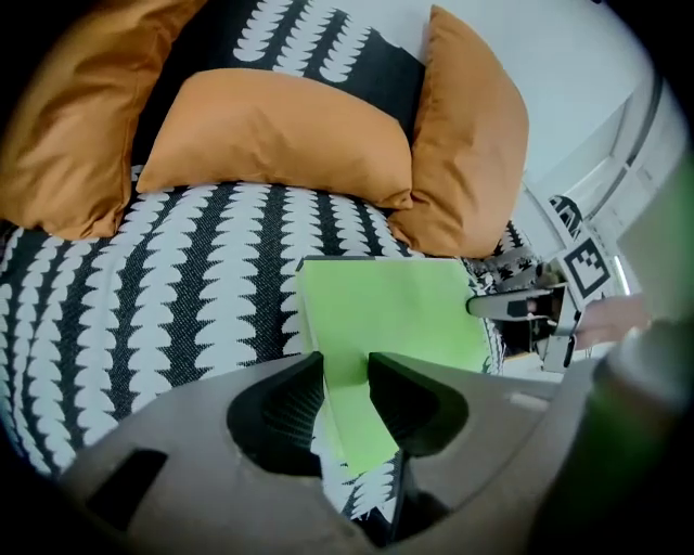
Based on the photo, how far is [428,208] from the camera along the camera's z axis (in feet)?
0.767

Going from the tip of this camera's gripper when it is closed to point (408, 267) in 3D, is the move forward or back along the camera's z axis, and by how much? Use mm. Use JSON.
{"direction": "forward", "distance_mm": 36}

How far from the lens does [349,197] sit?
25.3 cm

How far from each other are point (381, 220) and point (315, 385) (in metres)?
0.248

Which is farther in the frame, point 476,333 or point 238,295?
point 476,333

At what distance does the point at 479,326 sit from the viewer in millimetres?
162

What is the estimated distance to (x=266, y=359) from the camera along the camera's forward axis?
10.4cm

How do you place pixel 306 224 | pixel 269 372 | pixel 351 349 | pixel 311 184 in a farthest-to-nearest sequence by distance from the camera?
pixel 311 184, pixel 306 224, pixel 351 349, pixel 269 372

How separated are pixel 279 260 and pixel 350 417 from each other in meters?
0.140

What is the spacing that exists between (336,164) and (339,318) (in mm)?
176

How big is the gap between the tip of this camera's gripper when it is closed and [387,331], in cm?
2.6

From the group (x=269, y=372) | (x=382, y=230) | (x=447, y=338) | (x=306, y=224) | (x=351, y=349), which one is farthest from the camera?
(x=382, y=230)

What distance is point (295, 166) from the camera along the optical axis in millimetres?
164

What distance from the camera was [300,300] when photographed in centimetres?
13.2

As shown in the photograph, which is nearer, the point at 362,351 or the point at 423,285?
the point at 362,351

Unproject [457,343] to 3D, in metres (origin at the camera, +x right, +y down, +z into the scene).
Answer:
(0.111, 0.070, 0.140)

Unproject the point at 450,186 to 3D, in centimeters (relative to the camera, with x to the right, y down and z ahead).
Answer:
(16.2, -13.8, 21.4)

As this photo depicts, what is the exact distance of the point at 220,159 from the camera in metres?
0.122

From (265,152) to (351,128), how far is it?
0.103 m

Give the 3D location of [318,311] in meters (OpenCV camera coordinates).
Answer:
(-0.020, 0.025, 0.106)

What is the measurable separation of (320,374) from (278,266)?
99 mm

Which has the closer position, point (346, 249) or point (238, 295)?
point (238, 295)

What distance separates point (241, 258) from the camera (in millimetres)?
130

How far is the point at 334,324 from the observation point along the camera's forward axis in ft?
0.347

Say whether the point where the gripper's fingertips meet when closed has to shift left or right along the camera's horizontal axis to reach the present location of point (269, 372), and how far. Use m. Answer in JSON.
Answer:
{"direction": "left", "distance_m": 0.044}

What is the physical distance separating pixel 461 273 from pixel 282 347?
22.1 centimetres

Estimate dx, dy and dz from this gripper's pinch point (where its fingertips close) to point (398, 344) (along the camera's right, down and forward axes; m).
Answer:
(0.031, 0.001, 0.008)
